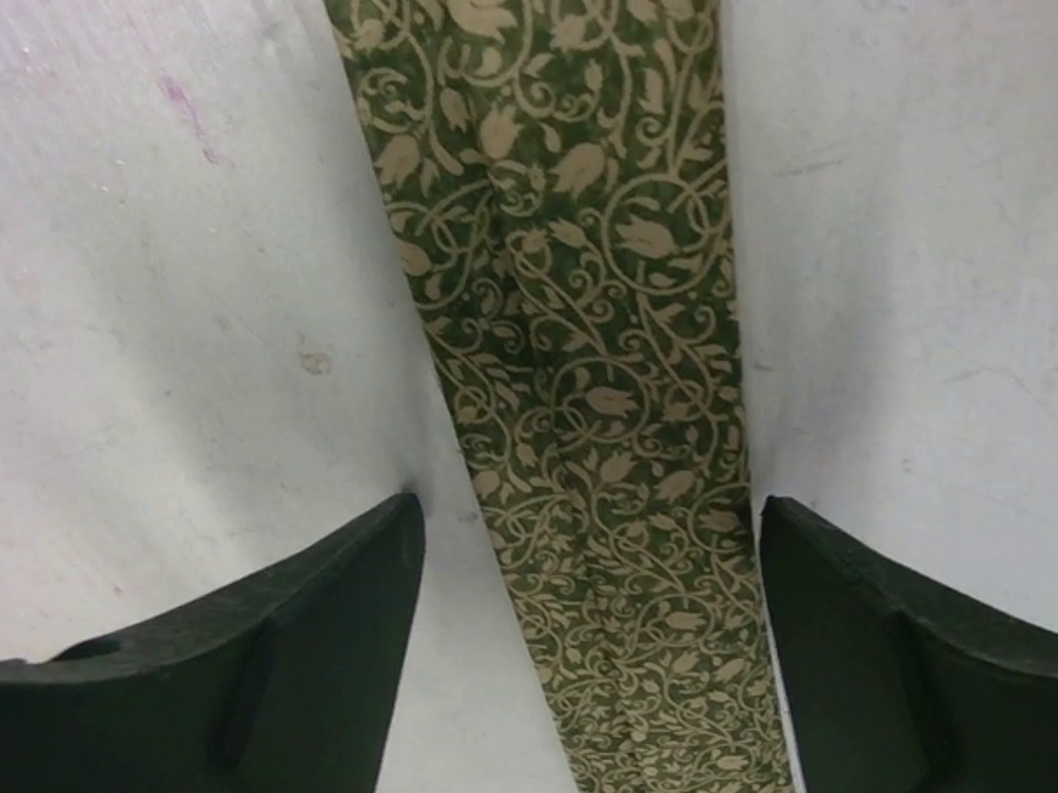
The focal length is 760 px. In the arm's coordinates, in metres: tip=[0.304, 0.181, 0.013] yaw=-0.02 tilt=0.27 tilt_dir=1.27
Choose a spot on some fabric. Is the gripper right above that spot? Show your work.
Fabric: at (541, 103)
Where the gripper would land: (589, 510)
Offset right in the image ≈ -0.007 m
Offset up in the image ≈ 0.078 m
Image right, in the arm's axes = (cos(yaw), sin(yaw)) = (cos(-0.02), sin(-0.02)) = (1.000, -0.020)
Image up, in the arm's axes = (-sin(yaw), cos(yaw)) = (0.020, 1.000)
Move = offset right * image right + offset up * image up = -0.007 * (1.000, -0.020) + 0.078 * (0.020, 1.000) = (-0.005, 0.078) m
Goal = tip + move = (0.304, 0.181) + (-0.005, 0.078) = (0.299, 0.259) m
Distance to move = sqrt((-0.005)^2 + 0.078^2) = 0.078 m
Lined up (within 0.02 m)? 0.078 >= 0.02, so no
